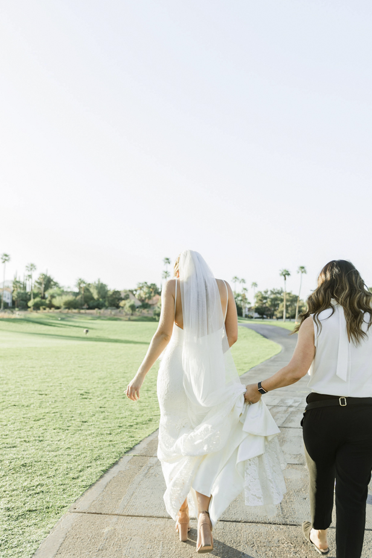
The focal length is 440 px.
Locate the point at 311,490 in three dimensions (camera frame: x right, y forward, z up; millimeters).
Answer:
(810, 2743, -1369)

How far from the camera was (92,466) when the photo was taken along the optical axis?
4293mm

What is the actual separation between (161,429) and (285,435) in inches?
125

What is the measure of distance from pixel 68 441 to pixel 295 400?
451cm

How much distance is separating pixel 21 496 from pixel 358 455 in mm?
2700

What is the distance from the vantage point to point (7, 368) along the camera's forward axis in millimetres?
11526

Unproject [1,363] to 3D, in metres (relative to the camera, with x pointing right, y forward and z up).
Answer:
(-5.24, 12.33, -2.43)

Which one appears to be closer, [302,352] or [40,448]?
[302,352]

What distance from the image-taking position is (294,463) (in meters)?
4.53

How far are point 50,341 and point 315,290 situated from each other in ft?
74.2

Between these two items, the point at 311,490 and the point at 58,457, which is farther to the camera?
the point at 58,457

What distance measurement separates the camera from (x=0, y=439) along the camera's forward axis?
519cm

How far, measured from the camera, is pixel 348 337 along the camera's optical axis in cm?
246

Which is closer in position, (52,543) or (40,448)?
(52,543)

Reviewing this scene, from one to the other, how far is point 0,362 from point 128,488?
10106 mm

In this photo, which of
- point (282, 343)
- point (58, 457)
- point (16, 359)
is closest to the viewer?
point (58, 457)

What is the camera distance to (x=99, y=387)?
9305mm

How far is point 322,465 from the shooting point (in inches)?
102

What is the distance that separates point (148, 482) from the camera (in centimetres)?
389

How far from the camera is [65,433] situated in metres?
5.57

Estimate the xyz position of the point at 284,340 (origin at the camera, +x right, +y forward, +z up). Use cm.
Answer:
(682, 3009, -432)

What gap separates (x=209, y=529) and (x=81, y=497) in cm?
135

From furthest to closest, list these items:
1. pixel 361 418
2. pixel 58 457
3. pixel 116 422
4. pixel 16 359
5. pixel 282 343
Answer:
1. pixel 282 343
2. pixel 16 359
3. pixel 116 422
4. pixel 58 457
5. pixel 361 418
